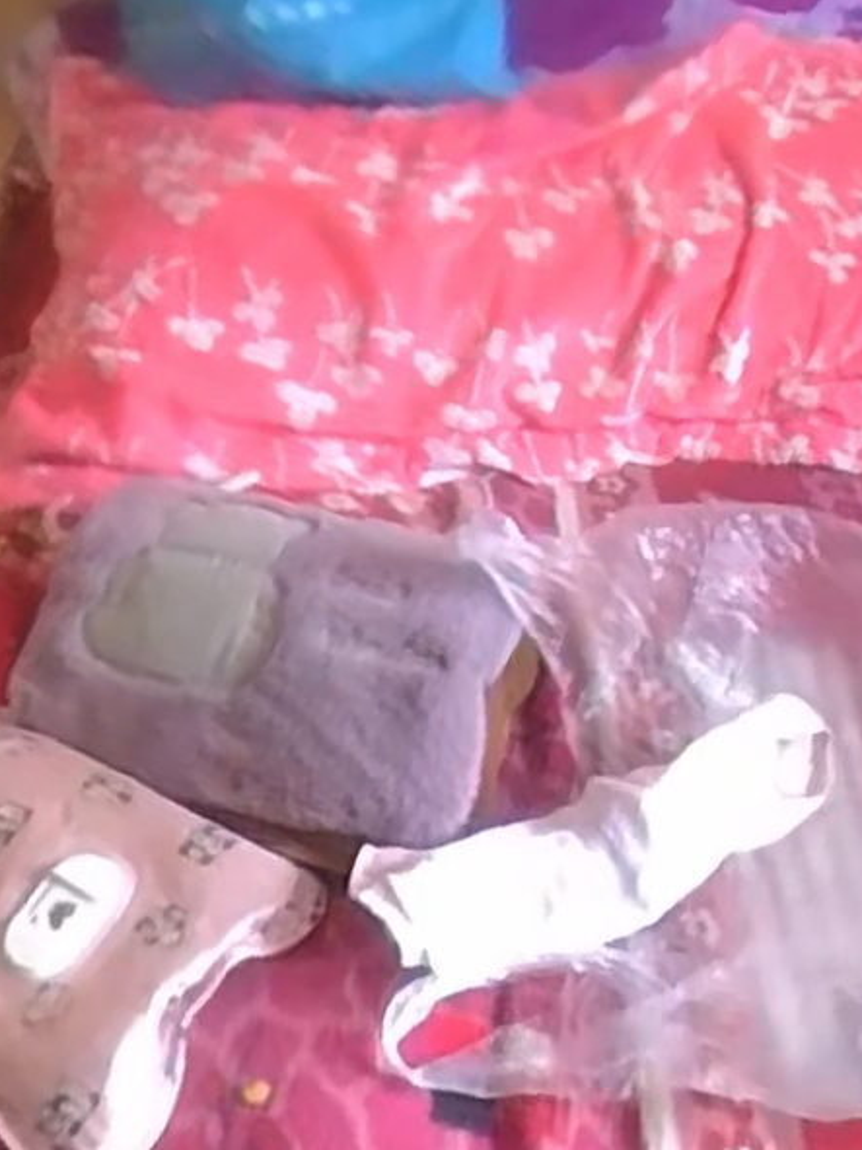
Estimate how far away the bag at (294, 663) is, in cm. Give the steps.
Edge pixels: (32, 624), (485, 729)
Physical size: about 22.9 cm
Size in pixels = sqrt((485 - 32)^2 + (729 - 624)^2) = 465 px
Focal length: about 1390 px
Distance = focal length * physical size / size in pixels = 1390 * 22.9 / 465 = 68.5 cm
